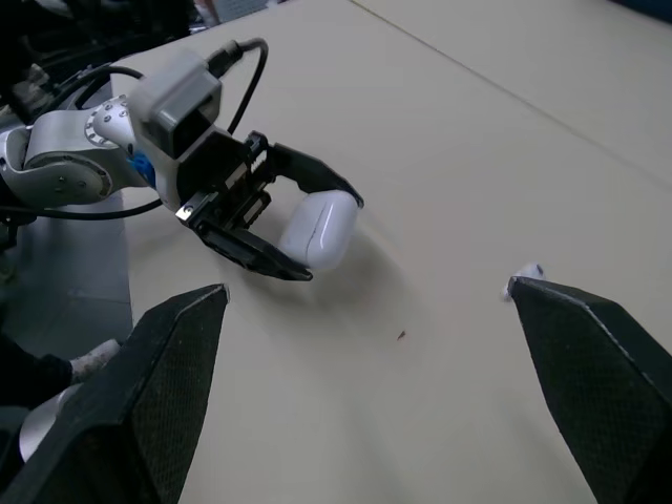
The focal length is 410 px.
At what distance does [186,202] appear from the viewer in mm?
260

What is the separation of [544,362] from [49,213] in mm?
367

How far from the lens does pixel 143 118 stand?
0.211 meters

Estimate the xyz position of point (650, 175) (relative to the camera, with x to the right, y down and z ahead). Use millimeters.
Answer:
(235, -58, 305)

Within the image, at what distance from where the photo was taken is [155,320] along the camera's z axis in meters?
0.074

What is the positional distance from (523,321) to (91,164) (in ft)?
1.048

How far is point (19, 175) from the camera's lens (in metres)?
0.297

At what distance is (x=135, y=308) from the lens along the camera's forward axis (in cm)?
31.7

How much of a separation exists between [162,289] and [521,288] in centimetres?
29.1

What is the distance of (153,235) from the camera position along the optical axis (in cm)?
36.6

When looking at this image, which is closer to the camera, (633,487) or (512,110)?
(633,487)

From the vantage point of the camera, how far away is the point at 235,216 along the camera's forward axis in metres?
0.273

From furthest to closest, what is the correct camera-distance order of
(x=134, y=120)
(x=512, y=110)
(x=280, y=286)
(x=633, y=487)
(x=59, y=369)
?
(x=59, y=369), (x=512, y=110), (x=280, y=286), (x=134, y=120), (x=633, y=487)

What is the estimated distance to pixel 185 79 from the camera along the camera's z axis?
0.213 m

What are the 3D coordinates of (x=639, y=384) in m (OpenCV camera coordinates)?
(0.045, 0.020, 0.061)

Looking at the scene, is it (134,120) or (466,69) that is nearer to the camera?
(134,120)

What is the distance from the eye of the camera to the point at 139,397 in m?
0.059

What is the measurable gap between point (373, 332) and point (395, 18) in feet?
1.618

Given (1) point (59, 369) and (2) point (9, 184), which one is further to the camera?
(1) point (59, 369)

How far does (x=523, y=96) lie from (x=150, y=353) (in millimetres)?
431

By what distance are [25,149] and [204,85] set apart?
195 mm

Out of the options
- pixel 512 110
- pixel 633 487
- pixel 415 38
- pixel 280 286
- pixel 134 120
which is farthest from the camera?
pixel 415 38

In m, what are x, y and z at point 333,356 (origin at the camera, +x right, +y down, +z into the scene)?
(-0.003, 0.063, 0.252)
